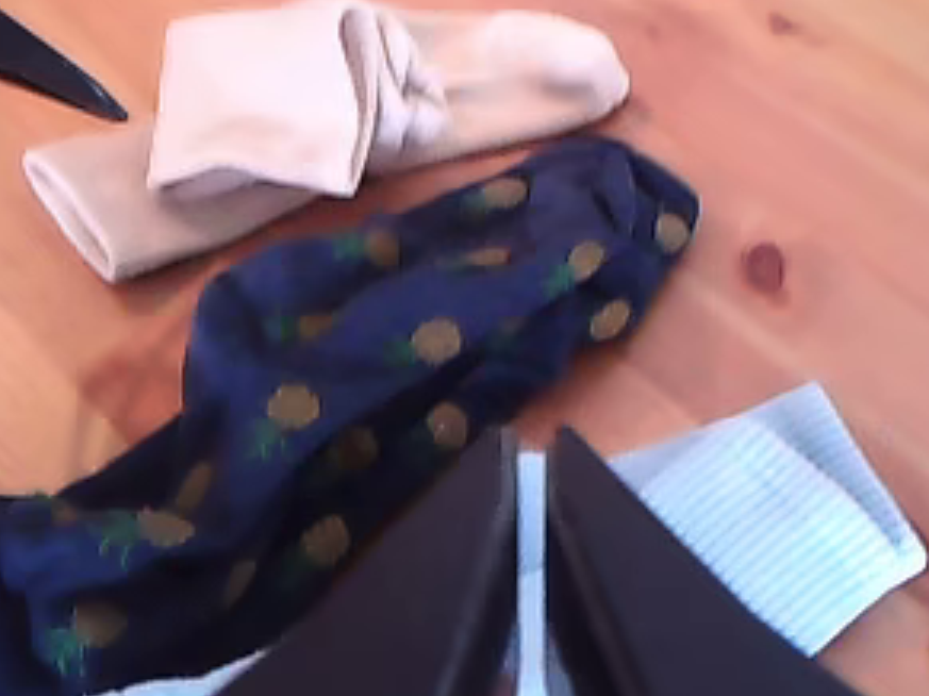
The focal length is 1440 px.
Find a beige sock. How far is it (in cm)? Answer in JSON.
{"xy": [311, 97], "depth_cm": 49.4}
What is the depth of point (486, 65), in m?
0.558
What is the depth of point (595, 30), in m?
0.564
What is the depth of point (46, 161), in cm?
50.7
